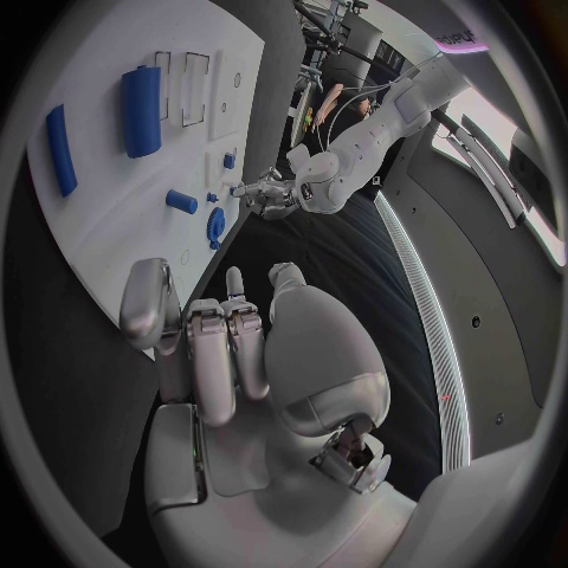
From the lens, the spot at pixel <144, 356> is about 0.20 m away.
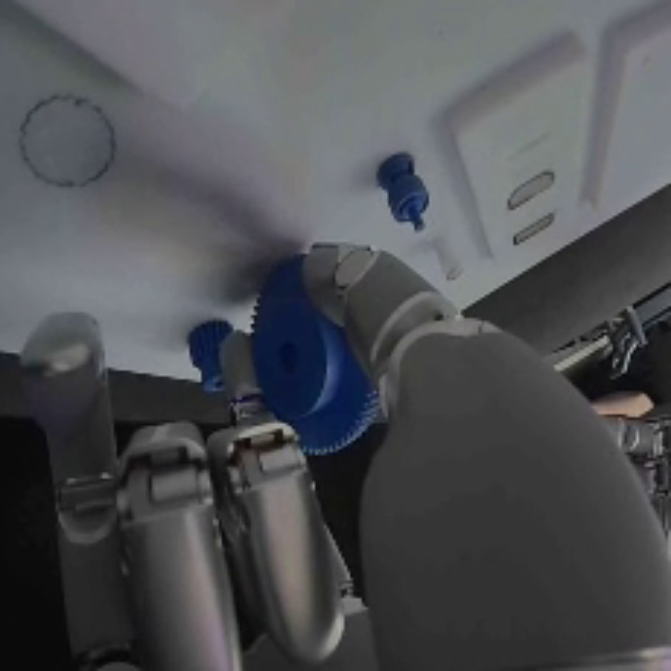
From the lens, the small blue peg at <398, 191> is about 0.13 m away.
